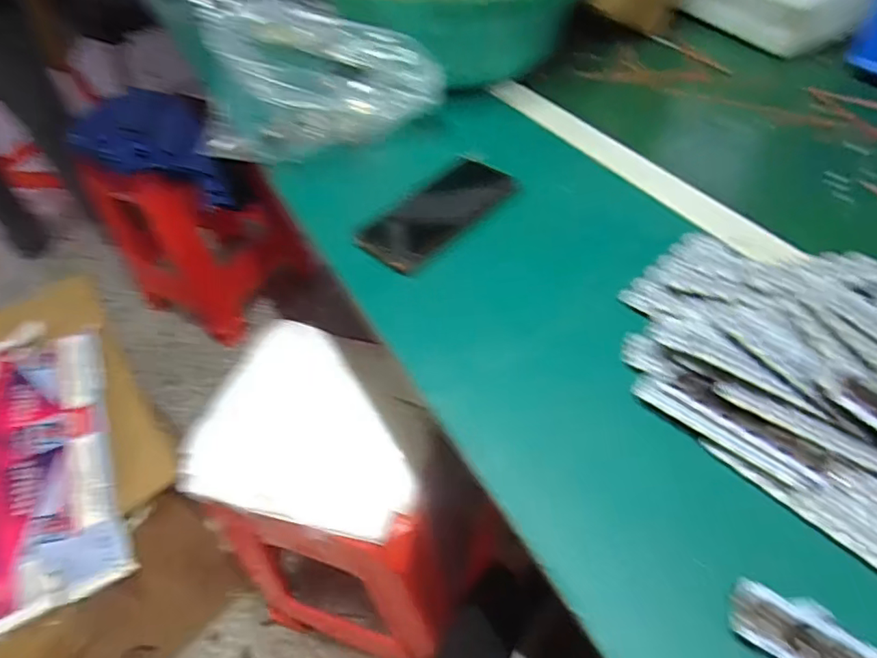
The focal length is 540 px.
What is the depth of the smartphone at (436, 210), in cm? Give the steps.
Edge pixels: (375, 258), (495, 168)
Actual size parallel to the image plane ≈ 14.8 cm
Size in pixels = sqrt((495 - 375)^2 + (258 - 168)^2) = 150 px
Distance = focal length * actual size / size in pixels = 540 * 14.8 / 150 = 53.3 cm
